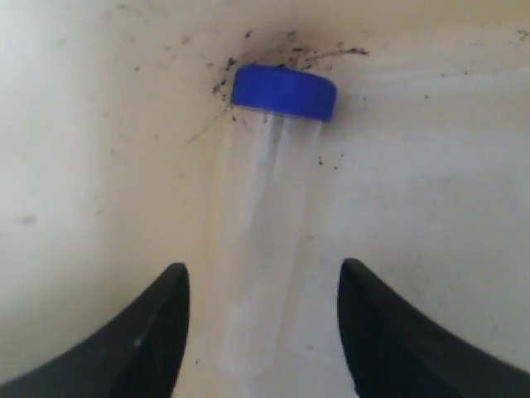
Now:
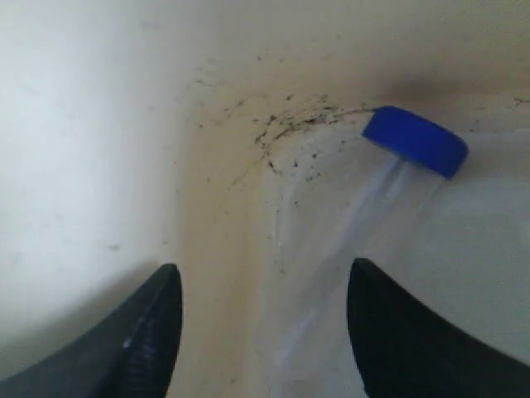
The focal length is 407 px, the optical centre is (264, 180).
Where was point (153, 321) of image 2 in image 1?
on the gripper
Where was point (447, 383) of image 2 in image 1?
on the gripper
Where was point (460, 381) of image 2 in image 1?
on the gripper
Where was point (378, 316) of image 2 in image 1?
on the gripper
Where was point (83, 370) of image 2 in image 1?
on the gripper
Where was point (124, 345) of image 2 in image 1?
on the gripper
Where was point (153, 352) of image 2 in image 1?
on the gripper
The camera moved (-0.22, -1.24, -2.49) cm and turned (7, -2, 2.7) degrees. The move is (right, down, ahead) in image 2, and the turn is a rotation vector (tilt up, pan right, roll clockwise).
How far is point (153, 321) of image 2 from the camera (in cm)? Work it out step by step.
Same point in image 1: it moves with the camera, so can't triangulate
Estimated depth ≈ 8.7 cm
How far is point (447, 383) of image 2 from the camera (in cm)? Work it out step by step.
Same point in image 1: it moves with the camera, so can't triangulate
Estimated depth ≈ 6.4 cm
